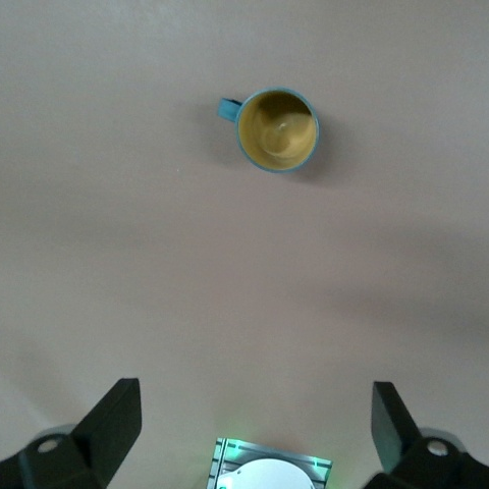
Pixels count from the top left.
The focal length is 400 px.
If the handle at [227, 109] slid a bit rightward in the camera's view, would the room between it and the gripper become larger or smaller?
Smaller.
In a sideways sweep starting at the far right edge of the camera view, does the gripper line up with the handle at [227, 109] after or before its current spot?
After.
